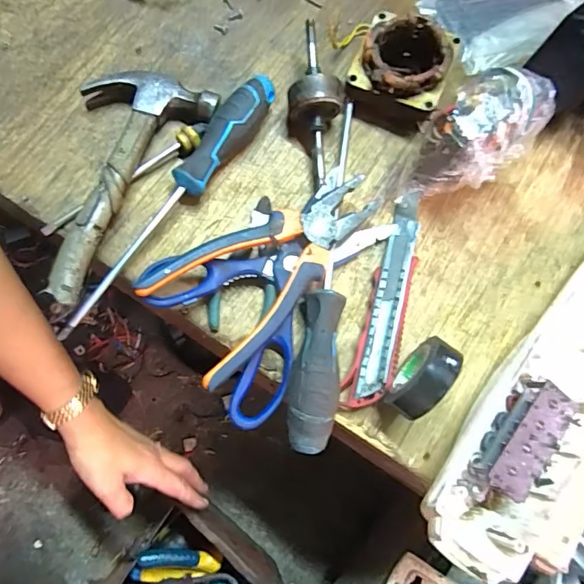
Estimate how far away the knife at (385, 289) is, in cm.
35.2
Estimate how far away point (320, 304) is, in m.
0.336
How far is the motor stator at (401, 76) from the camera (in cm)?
38.9
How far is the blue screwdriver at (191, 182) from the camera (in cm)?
36.7
